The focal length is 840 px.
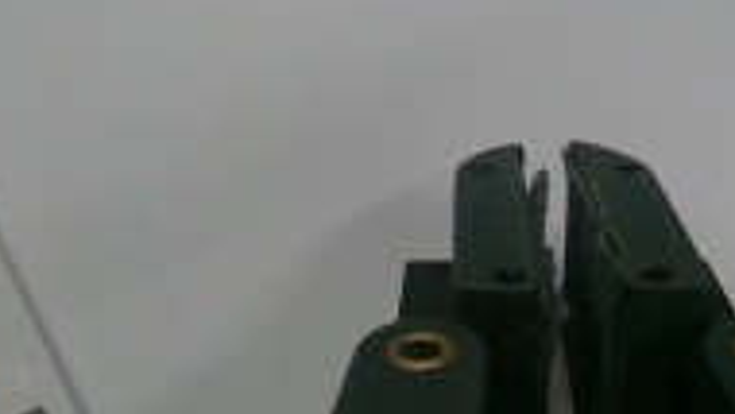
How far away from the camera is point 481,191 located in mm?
90

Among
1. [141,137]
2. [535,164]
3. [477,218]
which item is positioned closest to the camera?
[477,218]

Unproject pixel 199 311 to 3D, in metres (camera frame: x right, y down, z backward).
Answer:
(-0.021, 0.013, -0.112)

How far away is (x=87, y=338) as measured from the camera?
11.1cm

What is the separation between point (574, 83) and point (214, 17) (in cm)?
6.3

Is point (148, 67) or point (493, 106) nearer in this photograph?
point (493, 106)

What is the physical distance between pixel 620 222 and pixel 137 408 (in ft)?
0.201

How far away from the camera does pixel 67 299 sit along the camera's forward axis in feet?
0.375

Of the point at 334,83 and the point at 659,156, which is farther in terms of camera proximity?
the point at 334,83

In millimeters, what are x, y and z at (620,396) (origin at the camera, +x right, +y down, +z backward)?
(23, 17, -76)

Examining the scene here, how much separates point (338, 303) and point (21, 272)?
1.76 inches

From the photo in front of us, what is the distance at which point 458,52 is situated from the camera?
13.7 cm

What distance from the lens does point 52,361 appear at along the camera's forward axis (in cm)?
10.7

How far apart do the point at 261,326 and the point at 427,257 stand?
2.6cm

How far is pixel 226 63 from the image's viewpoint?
0.139 metres

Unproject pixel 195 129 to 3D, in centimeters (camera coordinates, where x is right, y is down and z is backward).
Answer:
(-2.6, -1.2, -13.1)

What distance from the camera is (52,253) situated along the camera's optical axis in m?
0.119

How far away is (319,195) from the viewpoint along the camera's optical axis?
121 millimetres

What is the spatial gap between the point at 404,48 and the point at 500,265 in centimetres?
6.8

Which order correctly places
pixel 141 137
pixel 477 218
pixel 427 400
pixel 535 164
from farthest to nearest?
pixel 141 137, pixel 535 164, pixel 477 218, pixel 427 400

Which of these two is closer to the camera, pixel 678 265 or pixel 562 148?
pixel 678 265

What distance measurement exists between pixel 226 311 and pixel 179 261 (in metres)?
0.011

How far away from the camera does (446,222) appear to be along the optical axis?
0.326 ft
